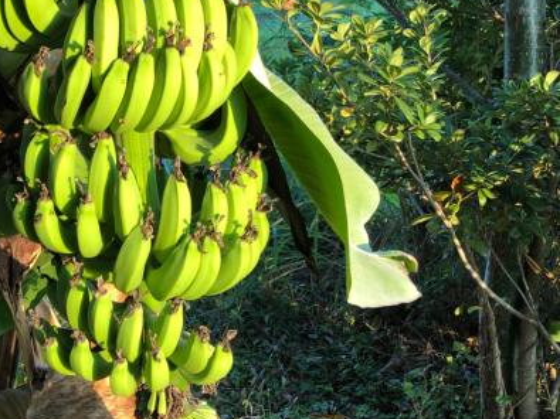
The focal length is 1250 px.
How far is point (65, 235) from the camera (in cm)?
187.2
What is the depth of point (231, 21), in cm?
189.0
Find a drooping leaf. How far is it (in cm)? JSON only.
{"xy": [333, 191], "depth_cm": 191.1}
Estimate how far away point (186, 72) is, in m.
1.79
